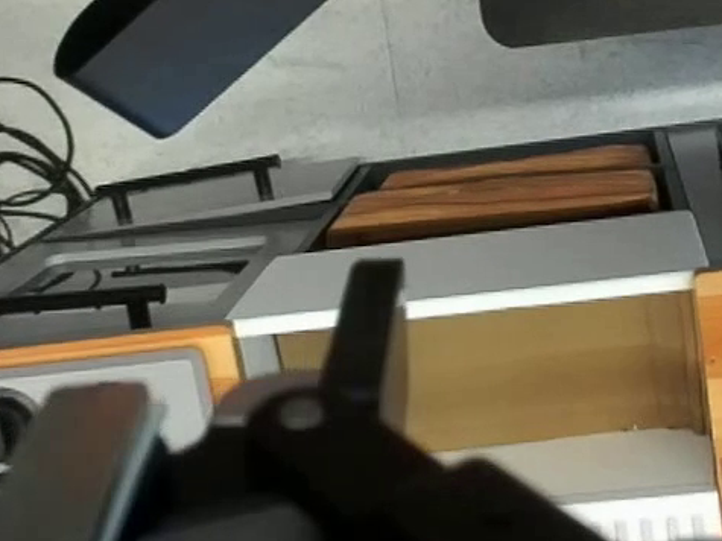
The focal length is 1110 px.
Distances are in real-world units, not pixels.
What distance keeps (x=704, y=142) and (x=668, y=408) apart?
373 mm

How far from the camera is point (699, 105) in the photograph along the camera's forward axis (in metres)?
1.244

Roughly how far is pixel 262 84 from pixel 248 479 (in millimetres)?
1269

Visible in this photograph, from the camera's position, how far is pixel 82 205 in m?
1.353

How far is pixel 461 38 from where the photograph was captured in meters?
1.286

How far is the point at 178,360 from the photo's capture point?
2.674 feet

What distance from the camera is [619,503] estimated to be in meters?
0.799

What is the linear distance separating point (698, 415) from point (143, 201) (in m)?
0.697

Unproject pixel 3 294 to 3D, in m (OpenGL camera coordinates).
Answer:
(-0.293, -0.017, -0.990)

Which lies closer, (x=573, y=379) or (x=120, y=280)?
(x=573, y=379)

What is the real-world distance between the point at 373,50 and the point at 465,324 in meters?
0.542

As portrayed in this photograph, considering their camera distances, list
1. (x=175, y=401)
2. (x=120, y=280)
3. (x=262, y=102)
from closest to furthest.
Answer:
(x=175, y=401) < (x=120, y=280) < (x=262, y=102)

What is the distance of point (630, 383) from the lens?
2.853ft

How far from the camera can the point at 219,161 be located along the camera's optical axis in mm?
1402

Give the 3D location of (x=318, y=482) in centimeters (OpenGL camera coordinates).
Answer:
(-0.4, -2.0, -11.0)

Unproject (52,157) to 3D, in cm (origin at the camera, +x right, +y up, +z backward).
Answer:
(-37.9, 14.4, -145.4)

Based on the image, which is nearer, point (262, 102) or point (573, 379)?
point (573, 379)

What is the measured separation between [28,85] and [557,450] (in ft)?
2.833

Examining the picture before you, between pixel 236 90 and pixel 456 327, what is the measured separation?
0.604 meters

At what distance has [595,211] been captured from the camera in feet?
3.129

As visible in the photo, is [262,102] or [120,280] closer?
[120,280]

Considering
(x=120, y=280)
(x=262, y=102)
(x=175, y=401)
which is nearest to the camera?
(x=175, y=401)

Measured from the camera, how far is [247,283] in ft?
2.995
